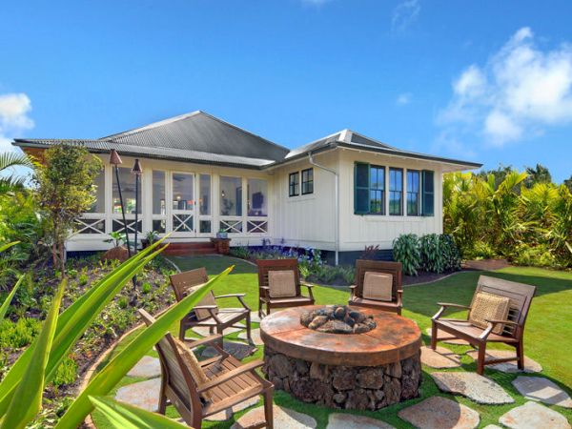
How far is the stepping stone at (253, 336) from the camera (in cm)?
477.3
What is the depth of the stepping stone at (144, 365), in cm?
373.8
